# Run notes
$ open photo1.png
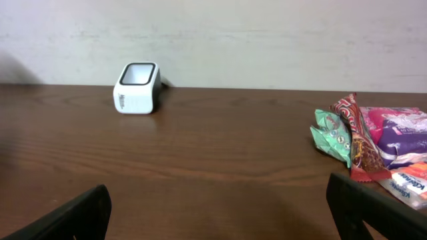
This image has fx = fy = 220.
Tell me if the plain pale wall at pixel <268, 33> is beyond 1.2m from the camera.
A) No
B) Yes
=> A
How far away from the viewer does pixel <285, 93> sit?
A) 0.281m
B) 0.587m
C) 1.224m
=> B
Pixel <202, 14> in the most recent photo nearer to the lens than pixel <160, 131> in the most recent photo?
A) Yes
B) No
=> B
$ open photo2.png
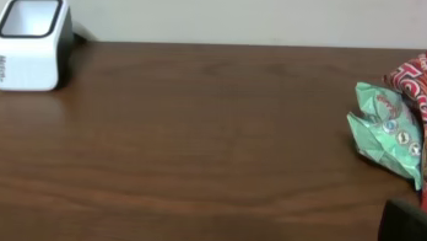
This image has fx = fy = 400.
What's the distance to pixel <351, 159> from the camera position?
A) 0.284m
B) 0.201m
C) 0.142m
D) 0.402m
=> D
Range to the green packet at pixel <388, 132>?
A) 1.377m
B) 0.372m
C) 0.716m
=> B
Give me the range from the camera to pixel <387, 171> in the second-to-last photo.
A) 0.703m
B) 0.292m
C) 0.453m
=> B
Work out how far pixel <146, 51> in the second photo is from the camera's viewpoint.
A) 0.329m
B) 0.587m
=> B
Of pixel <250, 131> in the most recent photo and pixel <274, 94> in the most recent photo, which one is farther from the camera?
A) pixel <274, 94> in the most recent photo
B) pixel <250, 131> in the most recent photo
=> A
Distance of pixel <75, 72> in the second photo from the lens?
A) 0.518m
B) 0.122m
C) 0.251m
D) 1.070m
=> A
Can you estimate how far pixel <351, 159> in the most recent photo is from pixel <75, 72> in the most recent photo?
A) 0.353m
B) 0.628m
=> A
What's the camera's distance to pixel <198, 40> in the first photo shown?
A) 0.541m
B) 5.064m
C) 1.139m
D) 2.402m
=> A
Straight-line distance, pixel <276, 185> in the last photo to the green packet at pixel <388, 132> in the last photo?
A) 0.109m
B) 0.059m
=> A
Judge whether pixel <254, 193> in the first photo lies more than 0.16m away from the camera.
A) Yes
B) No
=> A
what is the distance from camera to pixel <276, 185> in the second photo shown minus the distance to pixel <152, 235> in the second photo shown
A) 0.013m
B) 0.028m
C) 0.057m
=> C
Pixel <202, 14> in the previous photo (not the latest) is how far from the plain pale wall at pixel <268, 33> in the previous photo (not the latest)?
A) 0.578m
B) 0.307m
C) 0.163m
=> C
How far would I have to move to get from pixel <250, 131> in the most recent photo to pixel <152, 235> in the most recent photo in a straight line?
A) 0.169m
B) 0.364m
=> A
